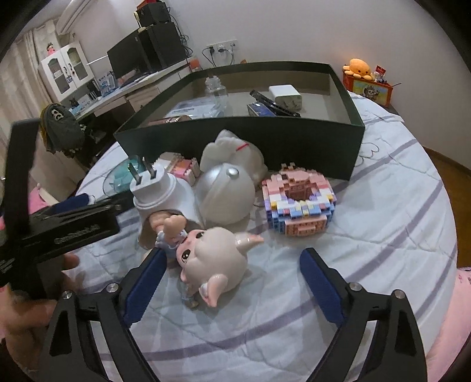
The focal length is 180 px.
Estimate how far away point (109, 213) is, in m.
0.104
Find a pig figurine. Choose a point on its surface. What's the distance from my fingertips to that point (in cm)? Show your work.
Where the fingertips would meet: at (233, 251), depth ≈ 12.9 cm
Pig figurine: at (211, 257), depth ≈ 8.7 cm
Ahead = object depth - fingertip depth = 8.7 - 12.9 = -4.2 cm
Right of the fingertips ≈ -1.1 cm
Down from the fingertips ≈ -0.9 cm
Total distance = sqrt(ahead^2 + right^2 + down^2) = sqrt((-4.2)^2 + (-1.1)^2 + (-0.9)^2) = 4.4 cm
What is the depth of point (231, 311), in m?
0.098
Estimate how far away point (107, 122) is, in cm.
141.4
